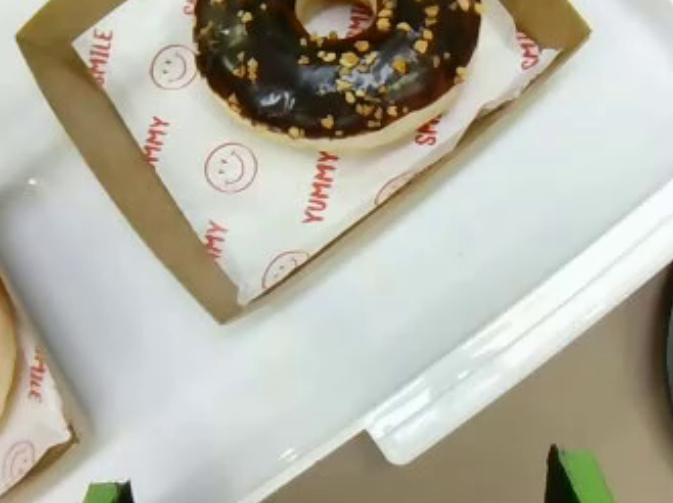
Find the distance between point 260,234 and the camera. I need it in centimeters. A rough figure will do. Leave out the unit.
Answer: 24
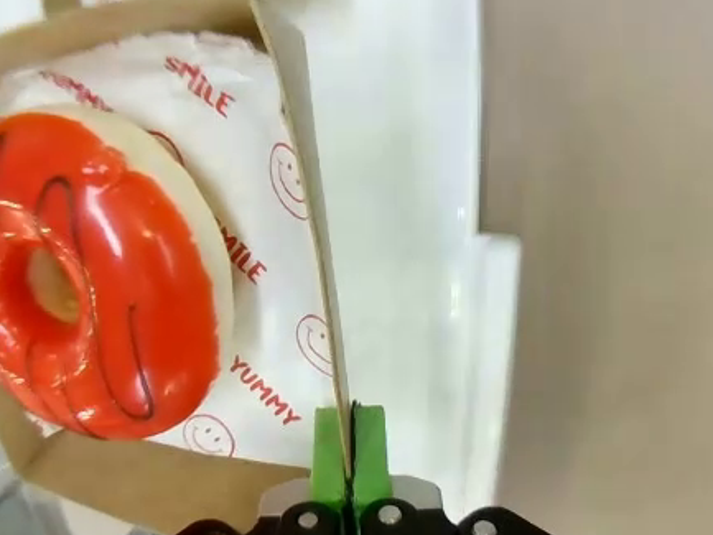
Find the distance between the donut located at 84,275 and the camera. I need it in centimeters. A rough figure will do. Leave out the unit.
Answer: 12
